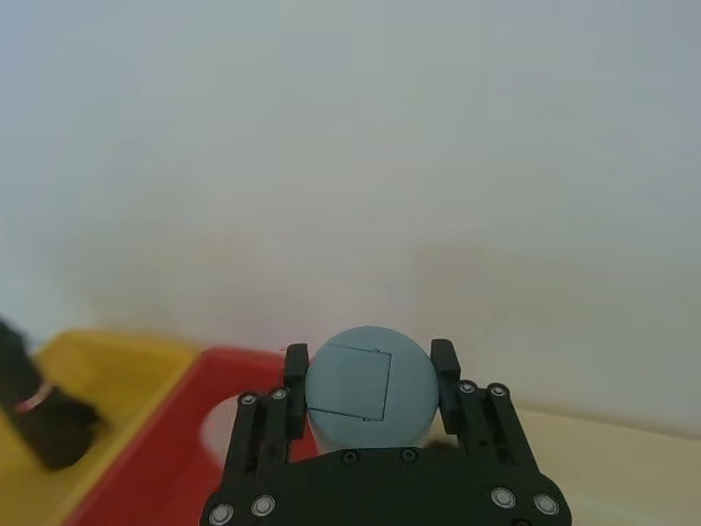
A string stretched from the spot at (198,385) to the spot at (555,74) would measure 36.3 cm.
Along the camera's viewing axis, the spot at (198,385) is 39.2 cm out.
Seen from the camera, the spot at (681,114) lies at a depth of 19.4 cm.
Along the camera's viewing axis, the spot at (538,156) is 22.7 cm out.
